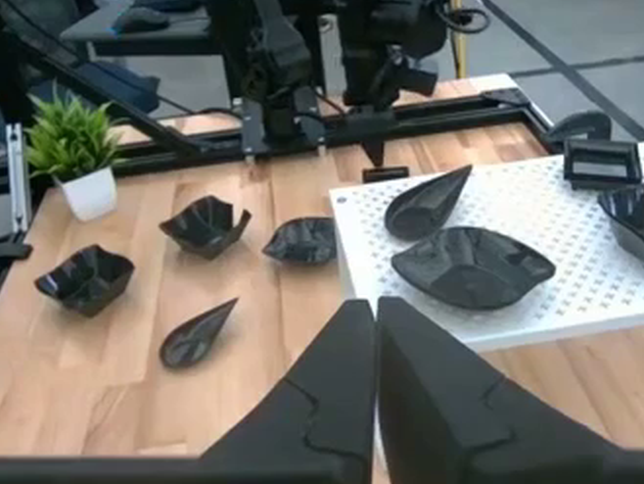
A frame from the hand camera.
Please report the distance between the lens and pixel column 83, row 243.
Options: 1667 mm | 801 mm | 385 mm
801 mm
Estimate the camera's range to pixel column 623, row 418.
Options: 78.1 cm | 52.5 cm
52.5 cm
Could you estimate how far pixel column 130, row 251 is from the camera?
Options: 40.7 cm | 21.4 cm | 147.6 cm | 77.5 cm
77.5 cm
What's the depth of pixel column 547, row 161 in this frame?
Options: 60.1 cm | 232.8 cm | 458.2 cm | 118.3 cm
60.1 cm
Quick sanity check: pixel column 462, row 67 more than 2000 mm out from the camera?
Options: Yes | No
No
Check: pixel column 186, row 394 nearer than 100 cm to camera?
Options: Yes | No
Yes
